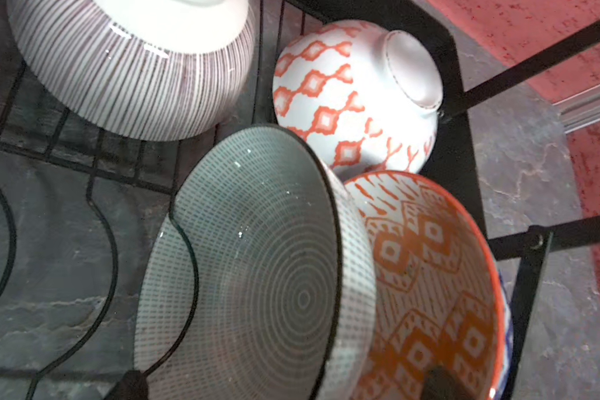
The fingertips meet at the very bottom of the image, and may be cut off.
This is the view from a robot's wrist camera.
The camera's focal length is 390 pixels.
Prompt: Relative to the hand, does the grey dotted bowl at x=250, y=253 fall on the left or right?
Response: left

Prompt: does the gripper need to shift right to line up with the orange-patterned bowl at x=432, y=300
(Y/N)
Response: Y.

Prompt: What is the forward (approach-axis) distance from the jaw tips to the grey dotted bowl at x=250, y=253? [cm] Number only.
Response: 7

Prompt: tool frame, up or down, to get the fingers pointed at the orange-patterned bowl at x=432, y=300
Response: down

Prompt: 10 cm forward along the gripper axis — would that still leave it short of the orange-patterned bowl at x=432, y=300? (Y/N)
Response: N.

